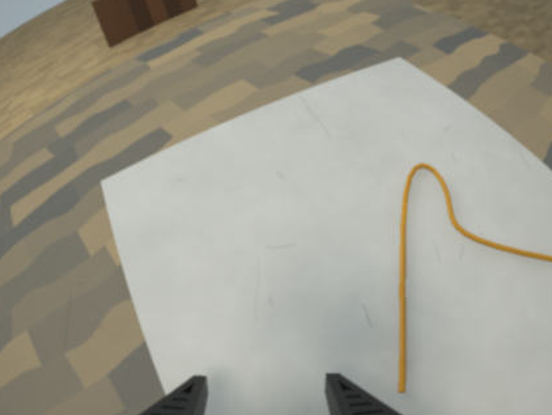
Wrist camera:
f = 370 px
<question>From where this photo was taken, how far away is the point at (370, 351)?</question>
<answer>approx. 5.8 inches</answer>
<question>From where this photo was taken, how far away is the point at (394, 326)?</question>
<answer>approx. 6.0 inches</answer>
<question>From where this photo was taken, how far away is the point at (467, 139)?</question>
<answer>approx. 8.7 inches</answer>
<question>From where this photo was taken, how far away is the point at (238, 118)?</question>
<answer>approx. 10.1 inches</answer>
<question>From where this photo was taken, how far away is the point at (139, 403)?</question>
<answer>approx. 5.6 inches</answer>
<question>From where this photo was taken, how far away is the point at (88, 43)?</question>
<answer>approx. 80.0 inches</answer>
